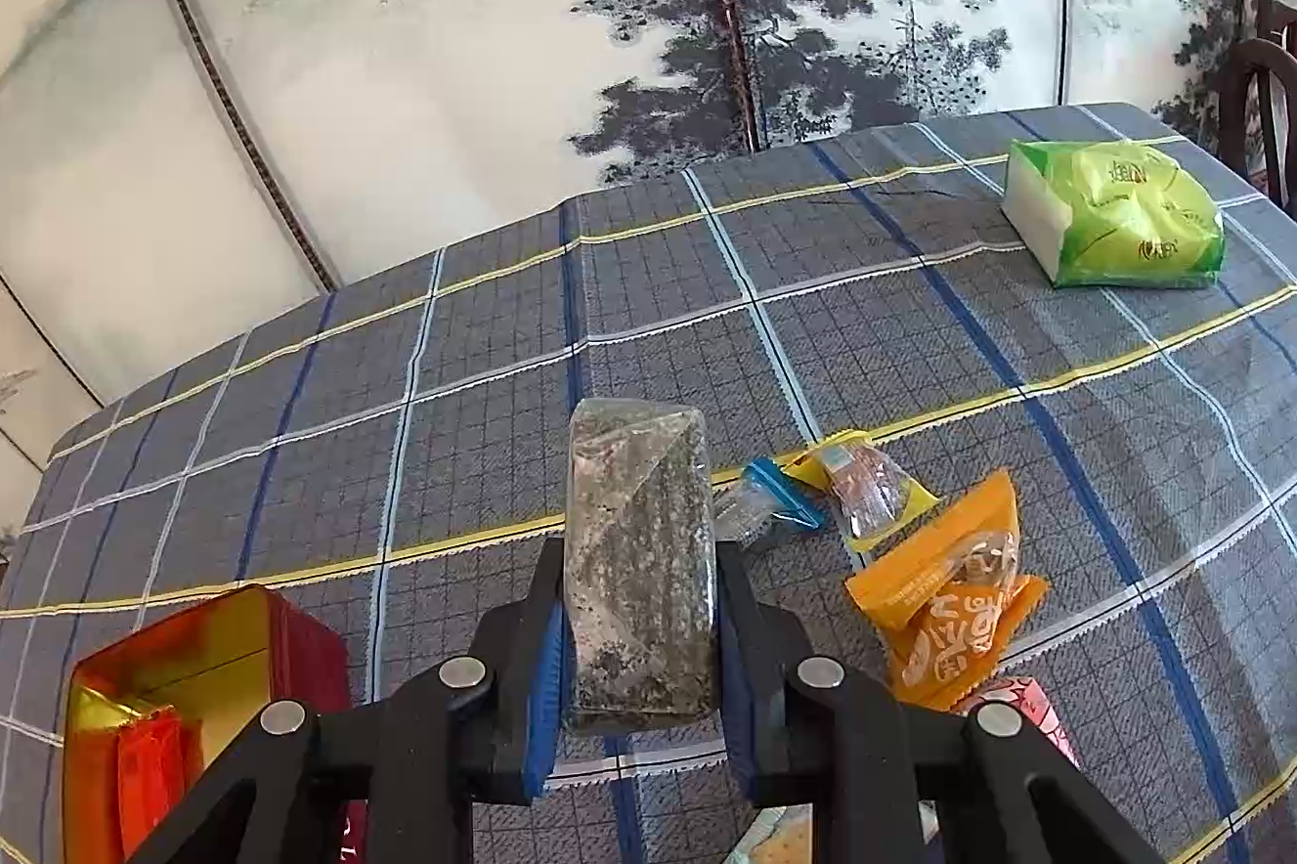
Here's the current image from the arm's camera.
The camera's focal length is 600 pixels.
If the image were wrongly displayed as its mirror image, which way would one look from the grey speckled snack packet seen at x=638, y=497 to find the orange packet seen at x=948, y=598, right or left?
Left
Does the orange packet seen at x=948, y=598 come after or before the image centre in a right-to-left scan?
Before
If the camera were focused on the grey speckled snack packet seen at x=638, y=497, would switching to the orange packet seen at x=948, y=598 mean focusing nearer?
No
